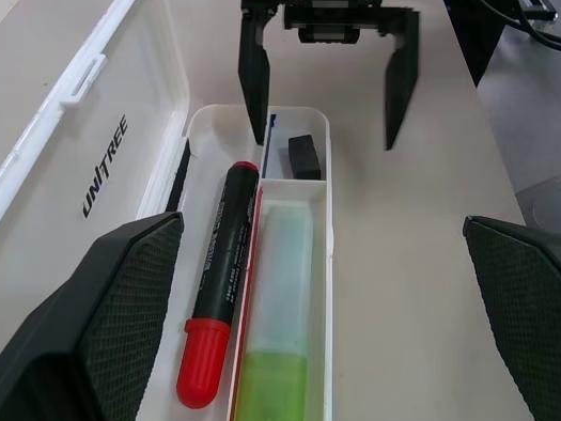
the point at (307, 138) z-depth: 25.1 cm
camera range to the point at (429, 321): 19.0 cm
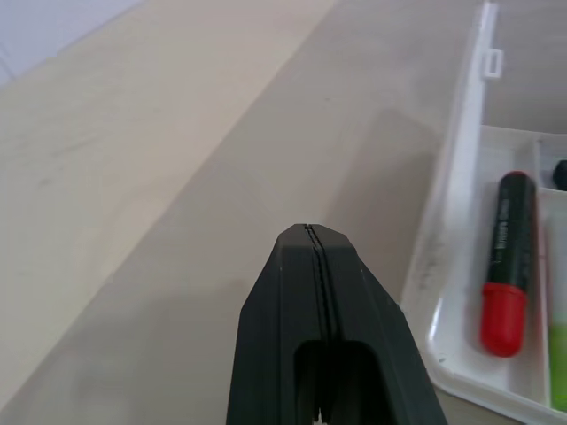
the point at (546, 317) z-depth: 16.3 cm
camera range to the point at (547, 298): 17.1 cm
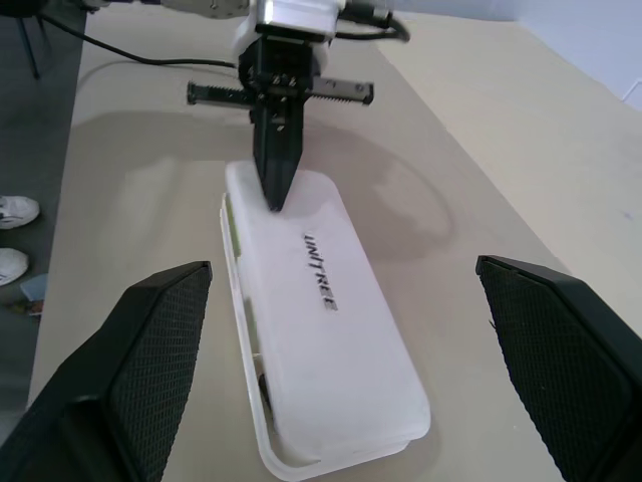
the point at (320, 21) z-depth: 22.8 cm
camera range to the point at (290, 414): 18.1 cm
